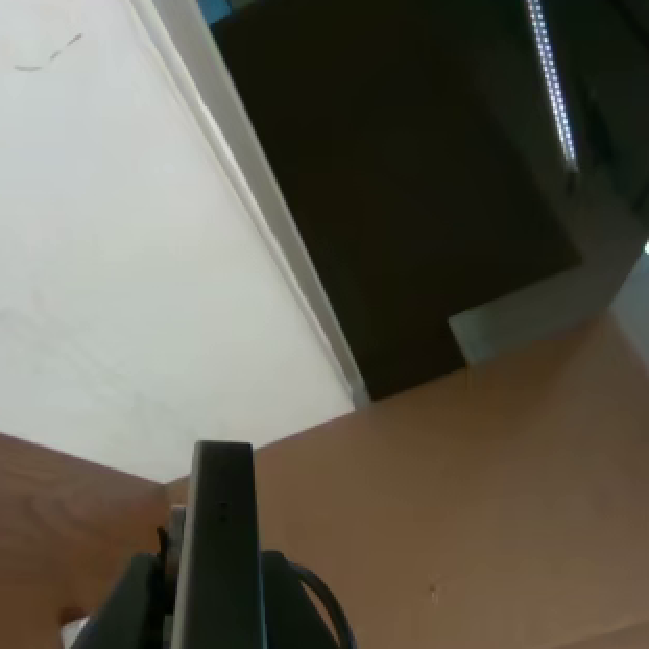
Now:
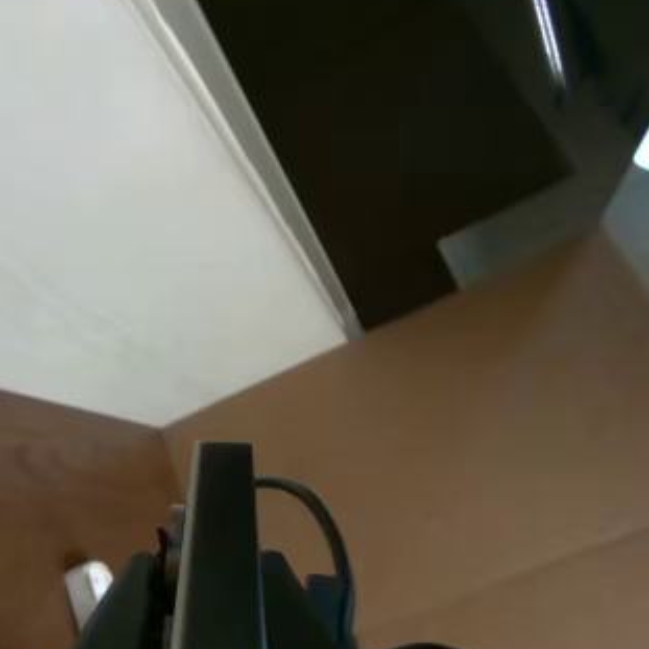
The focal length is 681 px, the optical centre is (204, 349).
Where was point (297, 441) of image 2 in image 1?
[300, 507]
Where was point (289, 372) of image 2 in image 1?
[295, 437]
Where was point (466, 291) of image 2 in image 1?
[475, 368]
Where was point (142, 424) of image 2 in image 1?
[147, 480]
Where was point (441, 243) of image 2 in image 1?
[452, 320]
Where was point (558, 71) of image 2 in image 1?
[571, 158]
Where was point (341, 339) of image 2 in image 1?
[349, 408]
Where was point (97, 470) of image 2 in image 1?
[99, 524]
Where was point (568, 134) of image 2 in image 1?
[579, 224]
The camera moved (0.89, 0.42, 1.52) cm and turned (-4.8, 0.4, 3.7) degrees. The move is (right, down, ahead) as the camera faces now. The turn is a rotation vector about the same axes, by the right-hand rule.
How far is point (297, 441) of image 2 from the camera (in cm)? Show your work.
Match in image 1: (300, 507)
Lens distortion: small
Corrected for the turn = (300, 507) rotated by (4.8, -0.4, -3.7) degrees = (302, 442)
Parallax in x = 302 - 297 = 5 px, too small to triangulate
Depth by eye ≈ 109.7 cm
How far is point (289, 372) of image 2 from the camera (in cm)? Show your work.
Match in image 1: (295, 437)
Lens distortion: small
Corrected for the turn = (295, 437) rotated by (4.8, -0.4, -3.7) degrees = (293, 374)
Parallax in x = 293 - 289 = 4 px, too small to triangulate
Depth by eye ≈ 113.3 cm
